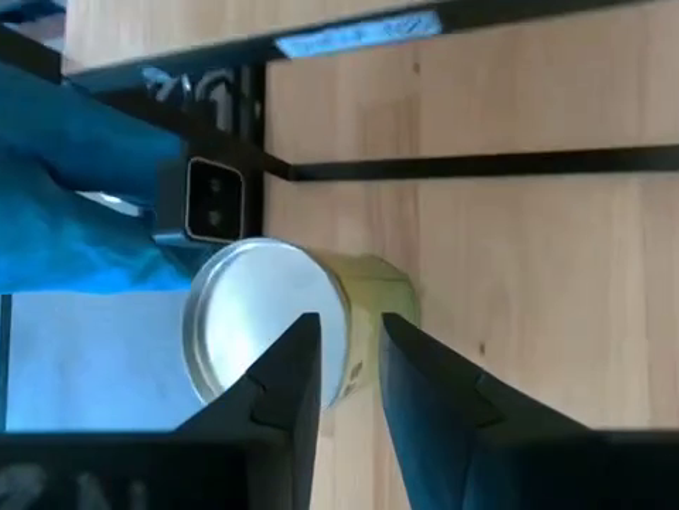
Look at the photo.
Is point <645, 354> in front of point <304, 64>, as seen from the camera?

yes

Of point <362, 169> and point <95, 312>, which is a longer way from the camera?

point <95, 312>

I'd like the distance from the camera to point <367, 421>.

23.8cm

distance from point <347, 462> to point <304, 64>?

22.6cm

